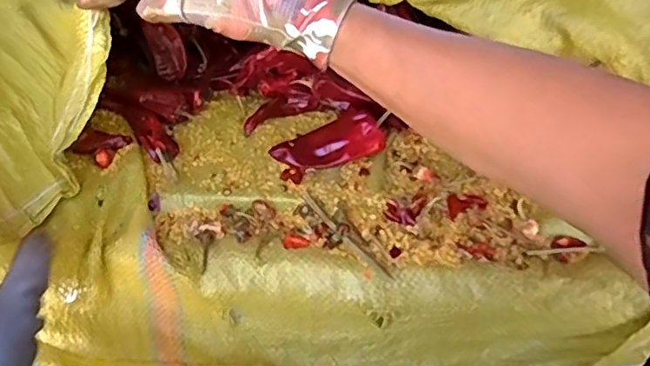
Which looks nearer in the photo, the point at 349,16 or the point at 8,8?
the point at 349,16

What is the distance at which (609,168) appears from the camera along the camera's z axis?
0.321 metres

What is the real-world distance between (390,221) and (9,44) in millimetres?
396

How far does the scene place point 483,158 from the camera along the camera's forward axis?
1.151 feet

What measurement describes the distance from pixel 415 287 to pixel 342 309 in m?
0.054

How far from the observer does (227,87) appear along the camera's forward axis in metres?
0.576

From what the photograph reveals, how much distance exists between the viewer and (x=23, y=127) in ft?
1.586

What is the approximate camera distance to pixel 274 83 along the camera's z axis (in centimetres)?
55.5

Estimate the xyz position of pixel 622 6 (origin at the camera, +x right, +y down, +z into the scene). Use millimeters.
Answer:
(240, -149, 527)

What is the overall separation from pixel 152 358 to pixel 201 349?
40mm

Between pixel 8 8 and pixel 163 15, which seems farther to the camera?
pixel 8 8

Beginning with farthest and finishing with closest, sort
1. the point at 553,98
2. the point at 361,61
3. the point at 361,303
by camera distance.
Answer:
1. the point at 361,303
2. the point at 361,61
3. the point at 553,98

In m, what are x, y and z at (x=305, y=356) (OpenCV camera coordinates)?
(-0.020, 0.140, 0.496)

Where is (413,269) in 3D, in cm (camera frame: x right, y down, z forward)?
(5.9, 6.1, 44.6)

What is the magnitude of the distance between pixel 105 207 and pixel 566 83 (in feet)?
1.067

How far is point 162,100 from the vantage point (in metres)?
0.513

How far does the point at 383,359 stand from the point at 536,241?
0.148 meters

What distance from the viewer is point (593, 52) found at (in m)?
0.531

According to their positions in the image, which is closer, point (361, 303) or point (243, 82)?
point (361, 303)

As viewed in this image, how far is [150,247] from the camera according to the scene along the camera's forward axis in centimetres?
42.8

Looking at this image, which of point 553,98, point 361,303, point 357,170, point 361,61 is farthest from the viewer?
point 357,170

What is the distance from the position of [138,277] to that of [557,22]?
0.409m

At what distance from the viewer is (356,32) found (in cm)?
35.4
